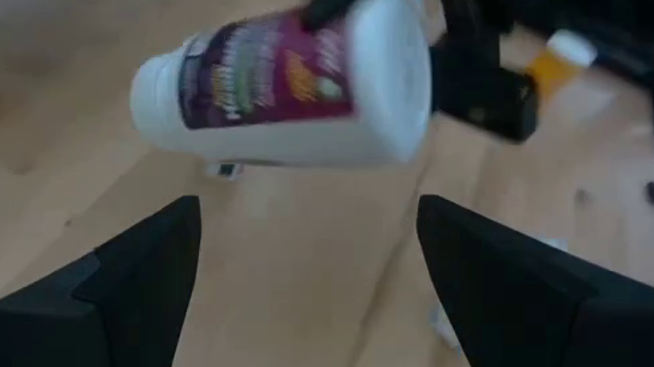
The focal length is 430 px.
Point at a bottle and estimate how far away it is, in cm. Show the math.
Position in the image: (275, 95)
Edges: (264, 16), (301, 165)
Size in pixels = √((301 - 264)² + (165 - 16)²) = 154 px
Real size ≈ 6.0 cm
Depth = focal length · real size / size in pixels = 430 · 6.0 / 154 = 16.8 cm
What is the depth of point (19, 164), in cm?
28.5
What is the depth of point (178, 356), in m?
0.24
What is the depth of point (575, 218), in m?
0.39
